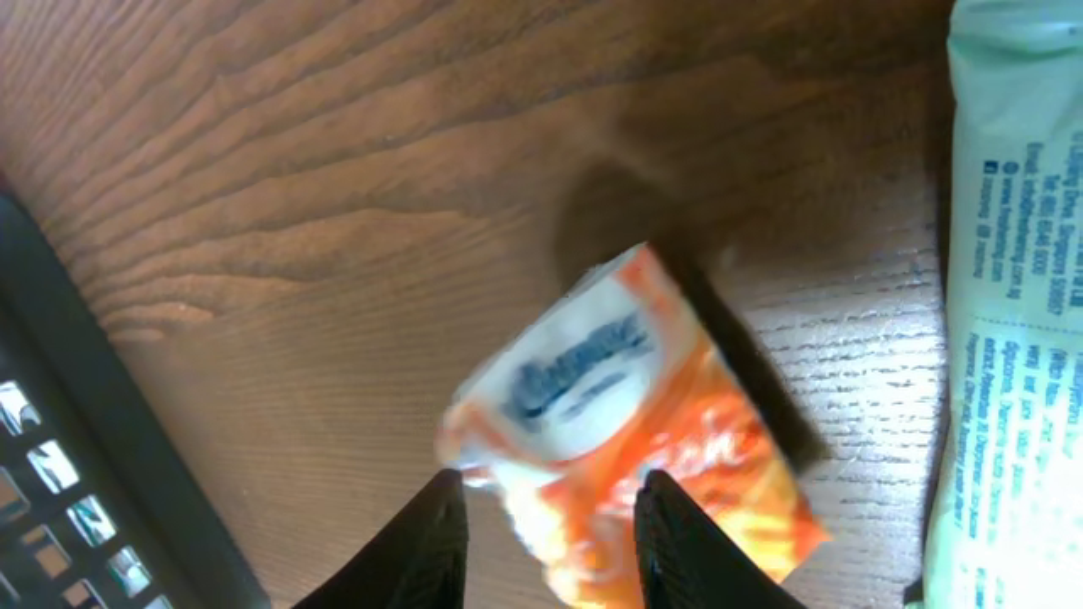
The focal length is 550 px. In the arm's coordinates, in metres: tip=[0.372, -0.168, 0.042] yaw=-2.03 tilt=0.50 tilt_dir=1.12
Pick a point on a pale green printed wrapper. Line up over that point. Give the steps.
Pale green printed wrapper: pixel (1016, 305)
Spot straight below the gripper: (584, 441)
Error right in the picture ~ 0.058 m
Error up in the picture ~ 0.040 m
Picture right, in the arm's axes = (cos(yaw), sin(yaw)) = (cos(-2.03), sin(-2.03)) = (-0.443, -0.896)
Picture up, in the arm's axes = (-sin(yaw), cos(yaw)) = (0.896, -0.443)
Move = error right * picture right + error up * picture up = 0.058 * (-0.443, -0.896) + 0.040 * (0.896, -0.443) = (0.010, -0.070) m
New position = tip + move = (0.372, -0.168) + (0.010, -0.070) = (0.382, -0.238) m
Length of the move = sqrt(0.010**2 + (-0.070)**2) = 0.071 m
Lined up already (within 0.02 m)? 0.071 >= 0.02, so no
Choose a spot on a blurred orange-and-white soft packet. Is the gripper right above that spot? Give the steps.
Blurred orange-and-white soft packet: pixel (630, 425)
Spot straight below the gripper: (584, 441)
Error right in the picture ~ 0.007 m
Error up in the picture ~ 0.004 m
Picture right, in the arm's axes = (cos(yaw), sin(yaw)) = (cos(-2.03), sin(-2.03)) = (-0.443, -0.896)
Picture up, in the arm's axes = (-sin(yaw), cos(yaw)) = (0.896, -0.443)
Move = error right * picture right + error up * picture up = 0.007 * (-0.443, -0.896) + 0.004 * (0.896, -0.443) = (0.000, -0.008) m
New position = tip + move = (0.372, -0.168) + (0.000, -0.008) = (0.372, -0.176) m
Length of the move = sqrt(0.000**2 + (-0.008)**2) = 0.008 m
Lined up (within 0.02 m)? 0.008 < 0.02, so yes
